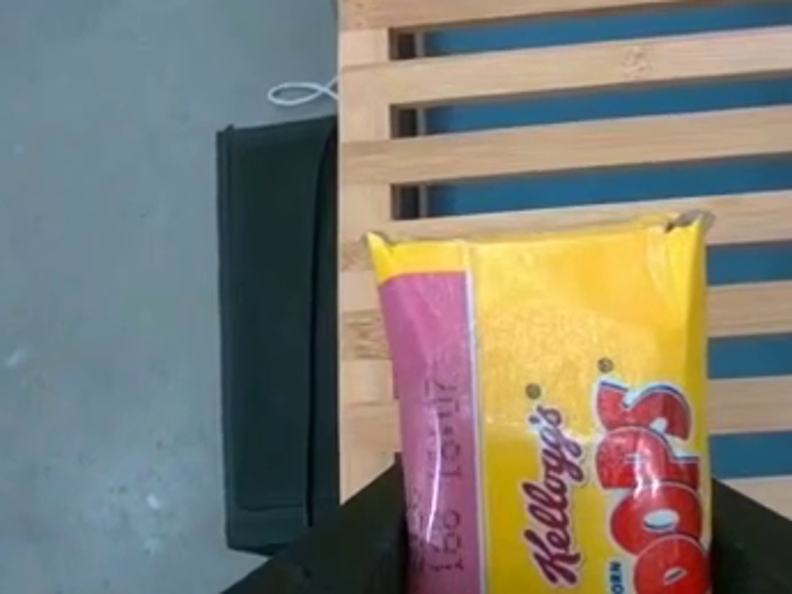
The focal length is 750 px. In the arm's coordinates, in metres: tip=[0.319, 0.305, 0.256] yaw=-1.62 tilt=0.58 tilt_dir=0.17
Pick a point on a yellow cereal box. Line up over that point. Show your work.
Yellow cereal box: at (542, 319)
Spot straight below the gripper: (543, 487)
Gap right in the picture ≈ 0.002 m
Gap up in the picture ≈ 0.017 m
Picture right, in the arm's axes = (cos(yaw), sin(yaw)) = (cos(-1.62), sin(-1.62)) = (-0.049, -0.999)
Picture up, in the arm's axes = (-sin(yaw), cos(yaw)) = (0.999, -0.049)
Move = gap right · picture right + gap up · picture up = 0.002 · (-0.049, -0.999) + 0.017 · (0.999, -0.049) = (0.017, -0.003) m
Target = tip + move = (0.319, 0.305) + (0.017, -0.003) = (0.336, 0.302) m
Length of the move = √(0.017² + (-0.003)²) = 0.017 m
Lined up already (within 0.02 m)? 0.017 < 0.02, so yes
